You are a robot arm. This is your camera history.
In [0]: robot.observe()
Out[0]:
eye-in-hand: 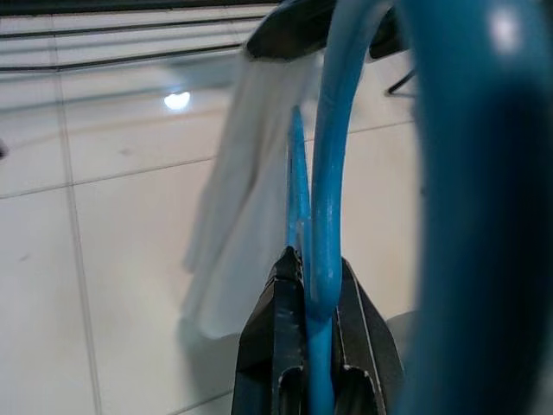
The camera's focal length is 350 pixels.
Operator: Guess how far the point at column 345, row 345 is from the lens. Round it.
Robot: 0.06 m.
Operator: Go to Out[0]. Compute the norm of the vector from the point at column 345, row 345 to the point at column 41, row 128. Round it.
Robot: 0.96 m.
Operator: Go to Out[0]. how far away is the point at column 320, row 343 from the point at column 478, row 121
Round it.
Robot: 0.05 m.
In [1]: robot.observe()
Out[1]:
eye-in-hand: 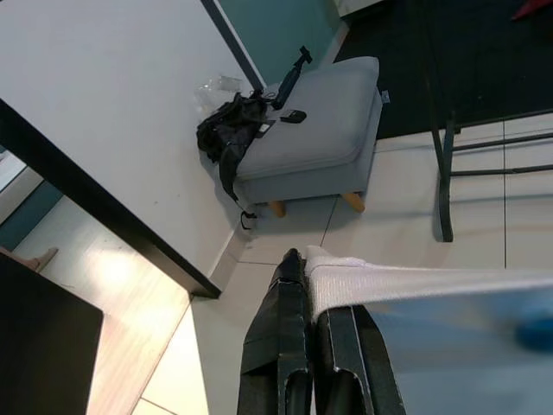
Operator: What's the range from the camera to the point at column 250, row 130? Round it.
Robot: 1.08 m.
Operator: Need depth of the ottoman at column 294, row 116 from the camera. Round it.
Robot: 1.04 m.
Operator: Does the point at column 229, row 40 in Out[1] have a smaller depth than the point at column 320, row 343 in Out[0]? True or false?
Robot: False.
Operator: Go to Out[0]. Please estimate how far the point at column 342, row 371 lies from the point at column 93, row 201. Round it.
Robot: 0.81 m.
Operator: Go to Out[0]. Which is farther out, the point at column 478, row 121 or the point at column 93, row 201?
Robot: The point at column 93, row 201.
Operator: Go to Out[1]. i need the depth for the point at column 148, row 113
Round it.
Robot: 0.99 m.
